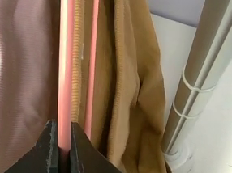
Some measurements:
Q: i need the depth for the point at <180, 34>
Round it. Use a full sentence.
A: The distance between the lens and the point at <180, 34> is 55 cm.
Q: i need the depth for the point at <3, 57>
Round it. Use a full sentence.
A: The distance between the lens and the point at <3, 57> is 20 cm.
Q: i need the depth for the point at <66, 64>
Round it. Use a full sentence.
A: The distance between the lens and the point at <66, 64> is 11 cm.
Q: i need the depth for the point at <216, 57>
Round it. Use a full sentence.
A: The distance between the lens and the point at <216, 57> is 15 cm.
Q: i need the depth for the point at <192, 62>
Round it. Use a full sentence.
A: The distance between the lens and the point at <192, 62> is 18 cm.
